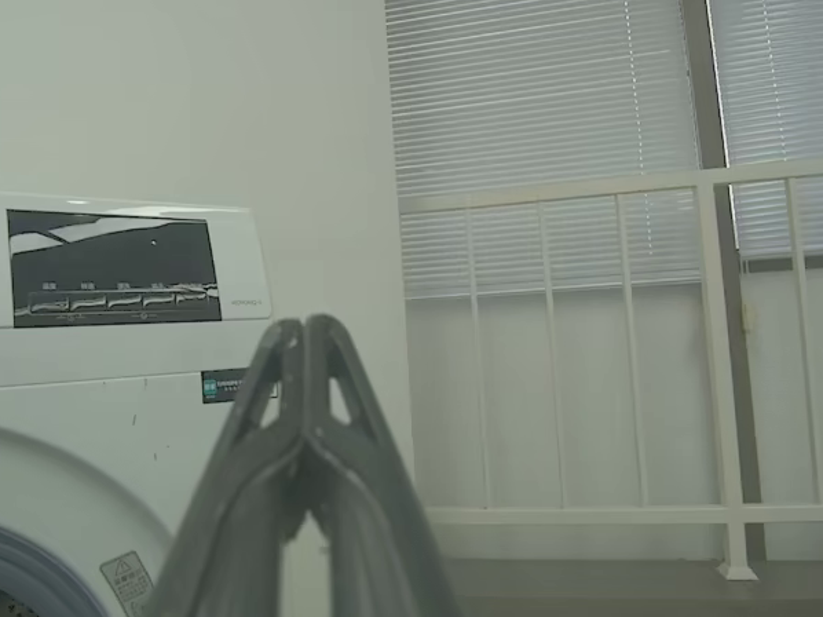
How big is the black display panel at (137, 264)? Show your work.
True size: about 14.5 cm
Edge pixels: (10, 269), (212, 262)
Apparent size = sqrt((212 - 10)^2 + (269 - 262)^2) = 202 px
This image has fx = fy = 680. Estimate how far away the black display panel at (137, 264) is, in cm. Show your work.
Depth = focal length * true size / apparent size = 680 * 14.5 / 202 = 48.8 cm
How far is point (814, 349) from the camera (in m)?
1.393
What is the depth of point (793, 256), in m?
1.394
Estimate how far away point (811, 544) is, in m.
1.419
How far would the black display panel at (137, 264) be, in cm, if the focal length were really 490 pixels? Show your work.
Depth = focal length * true size / apparent size = 490 * 14.5 / 202 = 35.2 cm
